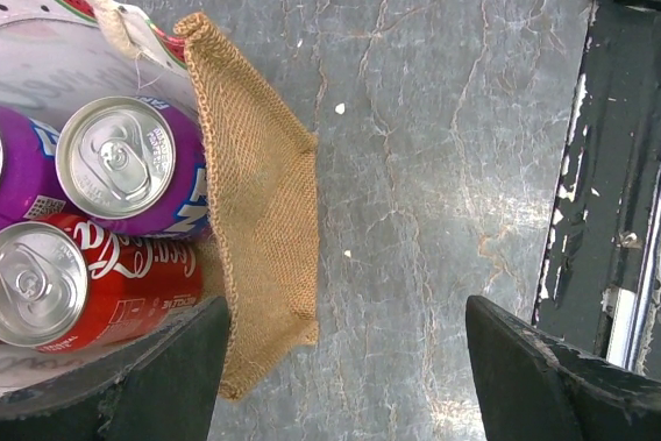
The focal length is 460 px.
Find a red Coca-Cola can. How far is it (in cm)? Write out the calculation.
Location: (62, 284)
Edge pixels: (87, 220), (87, 345)
Size in the image = 345 - 220 = 125 px
Physical size: about 5.6 cm
Distance = focal length * physical size / size in the image = 460 * 5.6 / 125 = 20.6 cm
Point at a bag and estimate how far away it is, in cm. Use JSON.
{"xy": [44, 57], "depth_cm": 22.2}
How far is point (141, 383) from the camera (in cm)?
8.6
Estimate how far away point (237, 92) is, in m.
0.19
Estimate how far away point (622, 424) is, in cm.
6.3
